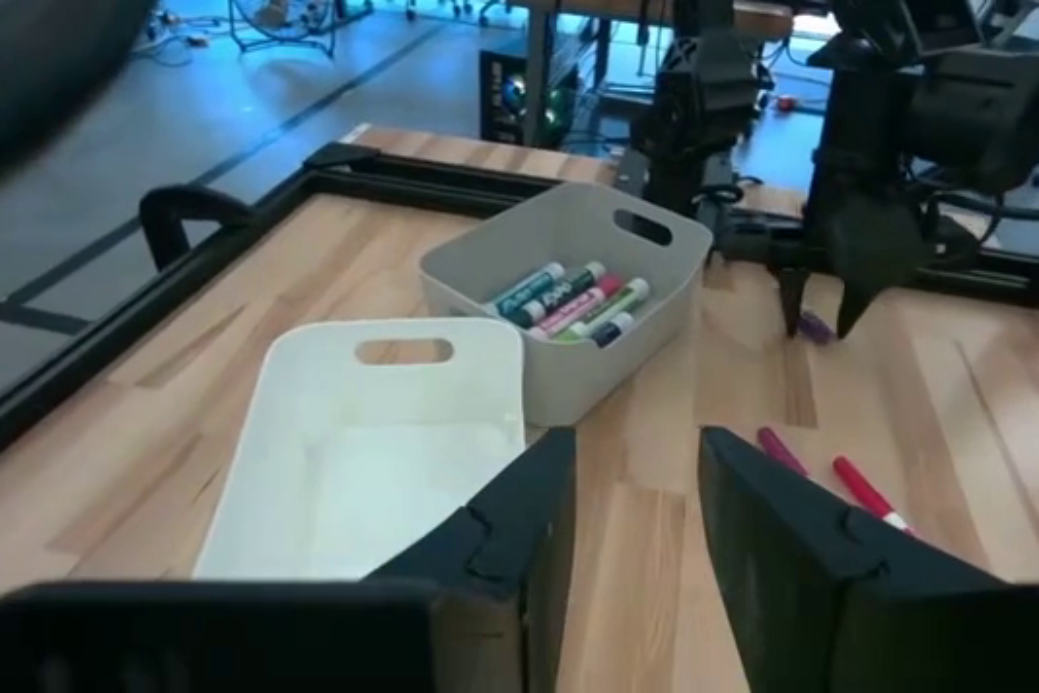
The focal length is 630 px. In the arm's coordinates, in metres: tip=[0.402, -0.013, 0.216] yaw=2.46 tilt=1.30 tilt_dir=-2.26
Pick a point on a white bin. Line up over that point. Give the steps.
White bin: pixel (376, 444)
Where the gripper would land: below the picture
Error right in the picture: about -0.134 m
Error up in the picture: about 0.211 m
Picture right, in the arm's axes = (cos(yaw), sin(yaw)) = (cos(2.46), sin(2.46)) = (-0.777, 0.630)
Picture up, in the arm's axes = (-sin(yaw), cos(yaw)) = (-0.630, -0.777)
Move = error right * picture right + error up * picture up = -0.134 * (-0.777, 0.630) + 0.211 * (-0.630, -0.777) = (-0.029, -0.248) m
Goal = tip + move = (0.402, -0.013) + (-0.029, -0.248) = (0.373, -0.261) m
Length of the move = sqrt((-0.029)^2 + (-0.248)^2) = 0.250 m
Lined up before moving (within 0.02 m)? 0.250 >= 0.02, so no
